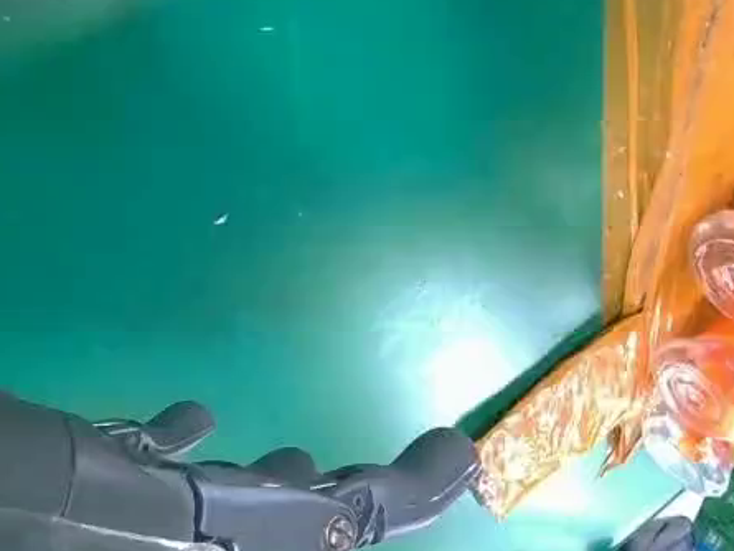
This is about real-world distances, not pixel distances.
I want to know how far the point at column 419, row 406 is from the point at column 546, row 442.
about 13.3 cm
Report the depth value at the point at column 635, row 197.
about 35.9 cm
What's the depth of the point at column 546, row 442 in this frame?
about 46.1 cm
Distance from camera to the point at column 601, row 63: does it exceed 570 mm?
no
